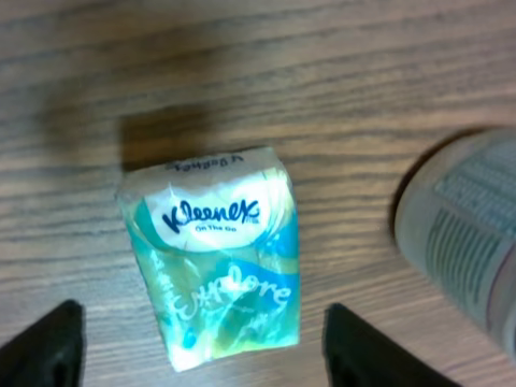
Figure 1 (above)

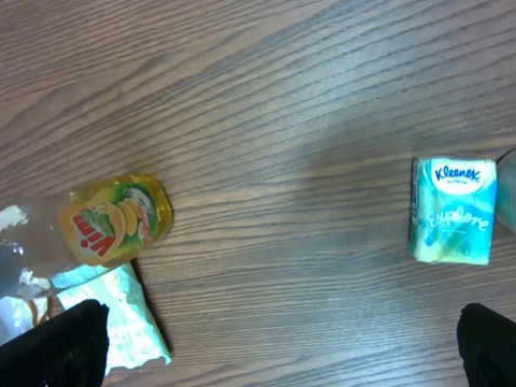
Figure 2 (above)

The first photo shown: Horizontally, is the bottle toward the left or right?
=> right
